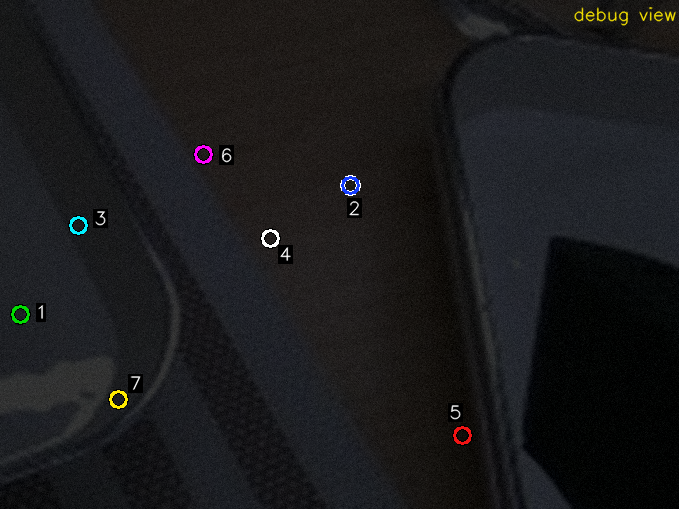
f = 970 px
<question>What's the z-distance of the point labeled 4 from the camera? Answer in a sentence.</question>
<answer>It's 8.5 in away.</answer>
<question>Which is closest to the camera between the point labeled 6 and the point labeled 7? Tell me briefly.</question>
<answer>Looks like the point labeled 7.</answer>
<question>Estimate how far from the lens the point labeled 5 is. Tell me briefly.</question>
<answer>About 8.0 in.</answer>
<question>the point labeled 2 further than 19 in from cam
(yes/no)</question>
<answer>no</answer>
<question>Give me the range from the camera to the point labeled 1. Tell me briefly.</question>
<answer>Roughly 7.3 in.</answer>
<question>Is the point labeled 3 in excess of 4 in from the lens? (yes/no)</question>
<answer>yes</answer>
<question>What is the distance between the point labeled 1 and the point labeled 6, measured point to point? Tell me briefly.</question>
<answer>Somewhere around 2.4 in.</answer>
